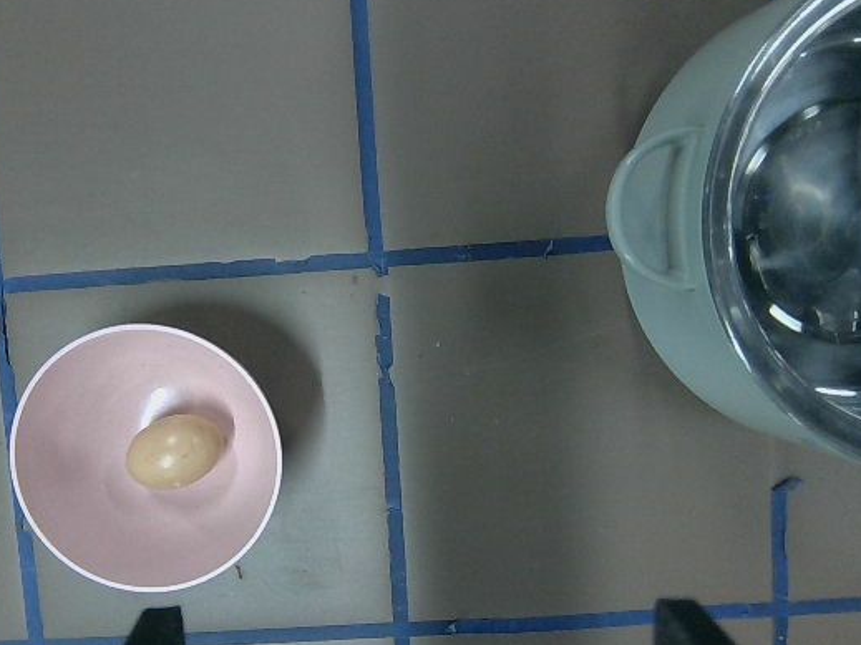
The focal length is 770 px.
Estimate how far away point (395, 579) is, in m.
0.492
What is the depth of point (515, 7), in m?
0.451
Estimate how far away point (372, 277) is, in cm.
47.2
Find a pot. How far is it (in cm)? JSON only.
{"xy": [750, 320], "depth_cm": 33.6}
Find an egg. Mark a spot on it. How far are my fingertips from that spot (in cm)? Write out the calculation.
Where the fingertips would meet: at (414, 625), depth ≈ 16.0 cm
Egg: at (175, 450), depth ≈ 44.7 cm
Ahead = object depth - fingertip depth = 44.7 - 16.0 = 28.7 cm
Right of the fingertips ≈ -11.7 cm
Down from the fingertips ≈ 0.1 cm
Distance = √(ahead² + right² + down²) = √(28.7² + (-11.7)² + 0.1²) = 31.0 cm
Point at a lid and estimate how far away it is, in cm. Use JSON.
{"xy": [793, 173], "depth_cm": 40.8}
